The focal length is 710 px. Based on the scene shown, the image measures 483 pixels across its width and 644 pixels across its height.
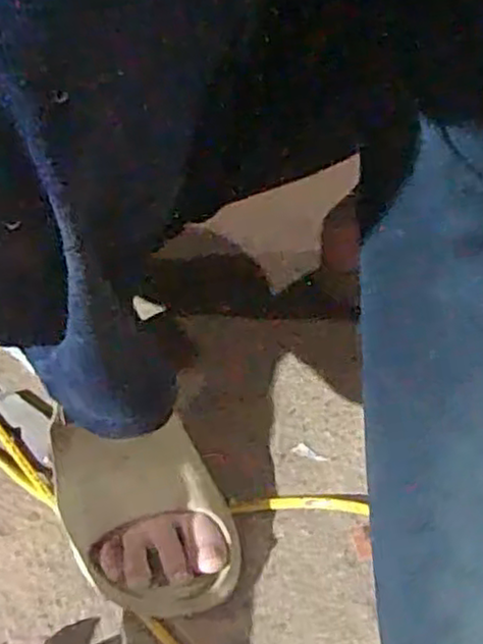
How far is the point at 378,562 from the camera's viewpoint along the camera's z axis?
265 millimetres

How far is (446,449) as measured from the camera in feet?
0.82

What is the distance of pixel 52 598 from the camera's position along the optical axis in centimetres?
44.0

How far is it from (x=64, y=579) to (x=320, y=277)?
0.999 ft

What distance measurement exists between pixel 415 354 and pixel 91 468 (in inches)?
10.48

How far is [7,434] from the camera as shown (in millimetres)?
525

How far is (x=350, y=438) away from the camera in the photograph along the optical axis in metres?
0.51

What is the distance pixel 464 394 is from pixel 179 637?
0.859 ft

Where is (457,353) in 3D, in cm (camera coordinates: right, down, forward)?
(7.7, 1.1, 24.8)

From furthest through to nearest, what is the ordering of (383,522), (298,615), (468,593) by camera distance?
(298,615)
(383,522)
(468,593)

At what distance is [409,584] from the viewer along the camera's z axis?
252 mm

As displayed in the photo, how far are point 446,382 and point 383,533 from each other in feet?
0.21

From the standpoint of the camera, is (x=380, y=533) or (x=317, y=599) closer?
(x=380, y=533)

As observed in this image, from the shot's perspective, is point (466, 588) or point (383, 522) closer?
point (466, 588)

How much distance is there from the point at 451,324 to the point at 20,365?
0.43 m

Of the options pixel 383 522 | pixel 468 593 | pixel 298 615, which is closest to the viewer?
pixel 468 593

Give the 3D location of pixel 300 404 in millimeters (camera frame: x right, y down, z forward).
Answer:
(44, 61, 525)

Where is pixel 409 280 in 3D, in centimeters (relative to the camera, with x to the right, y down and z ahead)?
(6.2, -1.5, 26.1)

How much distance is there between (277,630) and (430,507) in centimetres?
20.3

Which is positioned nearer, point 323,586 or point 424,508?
point 424,508

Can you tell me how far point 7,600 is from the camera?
17.50 inches

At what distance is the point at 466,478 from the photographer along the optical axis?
243mm

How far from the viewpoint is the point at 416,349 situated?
259 millimetres
